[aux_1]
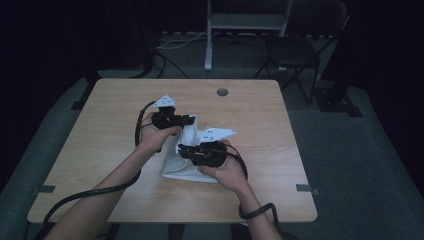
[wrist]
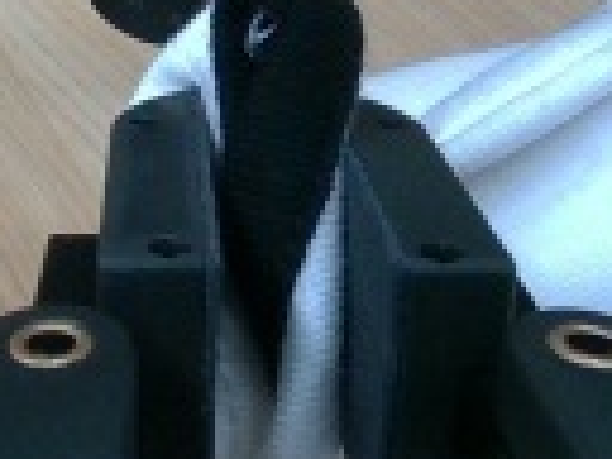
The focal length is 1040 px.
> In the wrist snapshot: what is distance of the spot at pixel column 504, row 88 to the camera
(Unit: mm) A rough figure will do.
103 millimeters
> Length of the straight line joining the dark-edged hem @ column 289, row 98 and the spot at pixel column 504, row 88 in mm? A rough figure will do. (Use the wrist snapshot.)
25 millimeters
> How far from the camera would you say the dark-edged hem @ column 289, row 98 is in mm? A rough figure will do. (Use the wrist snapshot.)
89 millimeters
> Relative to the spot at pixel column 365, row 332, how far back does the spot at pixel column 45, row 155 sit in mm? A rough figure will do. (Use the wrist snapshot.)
177 millimeters
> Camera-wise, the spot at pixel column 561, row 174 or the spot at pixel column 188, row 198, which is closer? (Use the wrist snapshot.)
The spot at pixel column 188, row 198
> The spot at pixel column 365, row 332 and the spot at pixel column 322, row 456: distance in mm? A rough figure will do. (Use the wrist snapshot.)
12 millimeters
